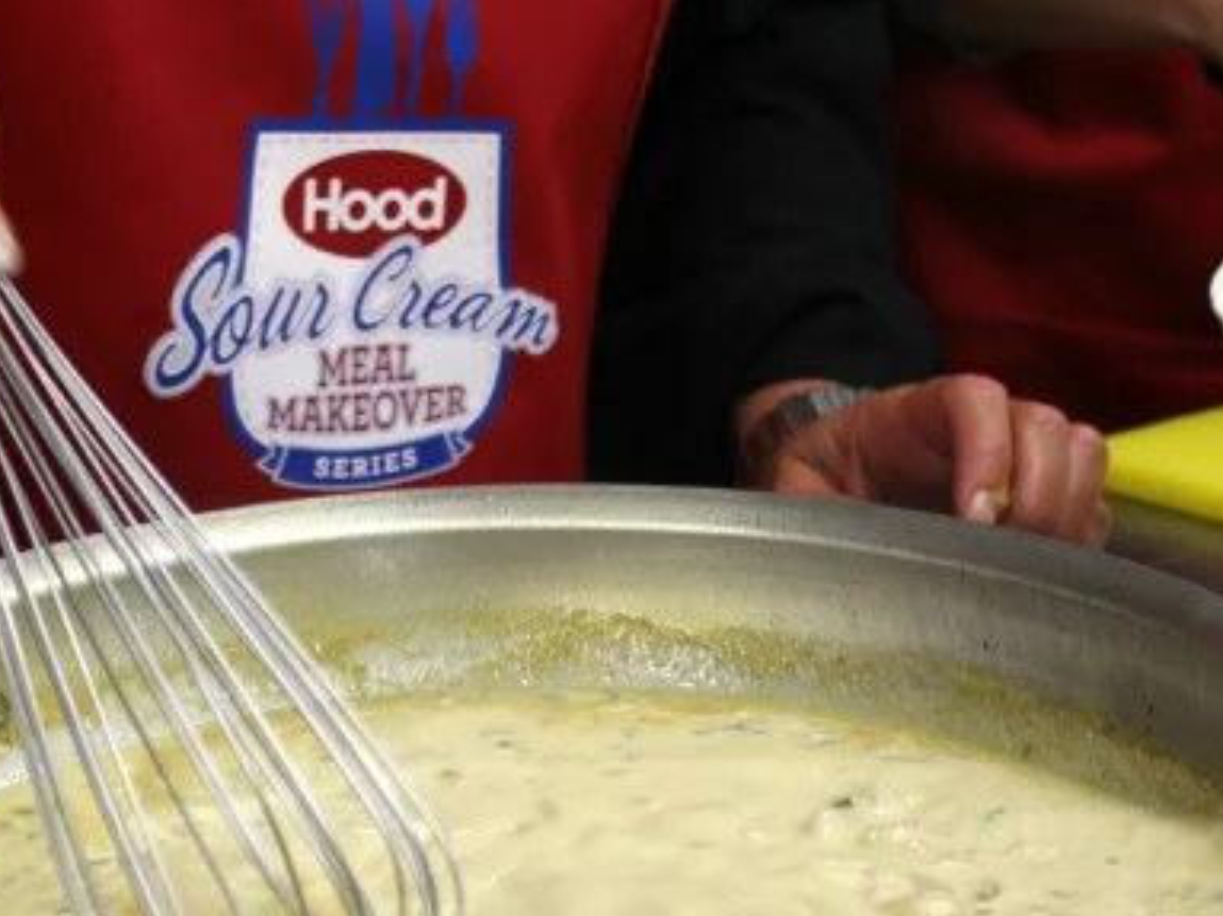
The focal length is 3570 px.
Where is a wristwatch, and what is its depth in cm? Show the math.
Location: (793, 422)
Endpoints: (742, 461), (876, 390)
Size in pixels = sqrt((876 - 742)^2 + (461 - 390)^2) = 152 px
Actual size ≈ 3.9 cm
Distance = focal length * actual size / size in pixels = 3570 * 3.9 / 152 = 91.6 cm
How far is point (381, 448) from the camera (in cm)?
88.8
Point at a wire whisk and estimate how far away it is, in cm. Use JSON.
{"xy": [167, 687], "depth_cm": 68.7}
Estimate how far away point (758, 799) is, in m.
0.728
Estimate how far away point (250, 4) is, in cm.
84.3
